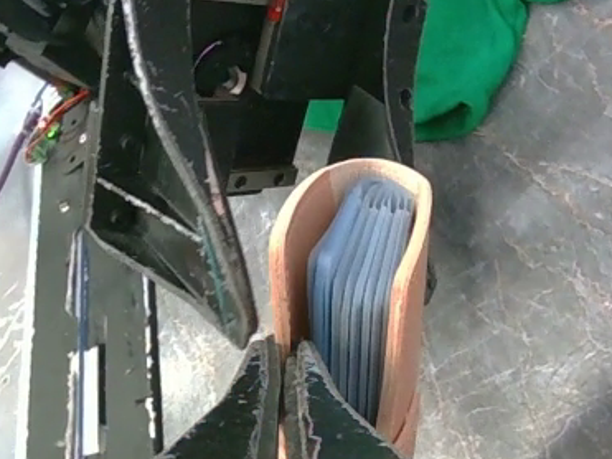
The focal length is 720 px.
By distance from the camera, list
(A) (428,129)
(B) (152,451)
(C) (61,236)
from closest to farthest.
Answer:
(A) (428,129) < (B) (152,451) < (C) (61,236)

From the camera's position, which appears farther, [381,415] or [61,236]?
[61,236]

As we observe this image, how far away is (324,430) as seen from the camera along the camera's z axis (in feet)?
0.306

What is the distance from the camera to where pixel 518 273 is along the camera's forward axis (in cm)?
28.4

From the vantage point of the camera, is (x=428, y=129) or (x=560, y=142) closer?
(x=560, y=142)

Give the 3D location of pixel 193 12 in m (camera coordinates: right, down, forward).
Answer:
(-0.040, -0.077, 0.259)

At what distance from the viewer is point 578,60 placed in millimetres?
308

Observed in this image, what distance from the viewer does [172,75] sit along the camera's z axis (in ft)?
0.745

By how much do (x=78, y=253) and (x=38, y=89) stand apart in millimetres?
235

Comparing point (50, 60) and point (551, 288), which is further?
point (50, 60)

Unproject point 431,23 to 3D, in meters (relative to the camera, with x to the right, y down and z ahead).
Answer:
(0.063, -0.103, 0.366)

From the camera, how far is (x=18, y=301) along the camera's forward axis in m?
0.521

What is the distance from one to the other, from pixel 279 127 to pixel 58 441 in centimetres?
24.9

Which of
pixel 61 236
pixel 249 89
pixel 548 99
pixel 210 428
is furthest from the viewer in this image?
pixel 61 236

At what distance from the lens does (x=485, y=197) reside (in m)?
0.308

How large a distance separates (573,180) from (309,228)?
168 mm

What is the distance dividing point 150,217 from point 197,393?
147mm

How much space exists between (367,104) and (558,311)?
10.9 centimetres

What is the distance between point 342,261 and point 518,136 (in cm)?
18.7

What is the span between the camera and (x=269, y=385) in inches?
4.48

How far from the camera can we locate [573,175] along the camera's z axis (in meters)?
0.287

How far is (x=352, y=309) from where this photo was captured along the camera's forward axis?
0.478ft

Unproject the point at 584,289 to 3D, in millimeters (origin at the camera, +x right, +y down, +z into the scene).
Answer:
(103, 23, 264)
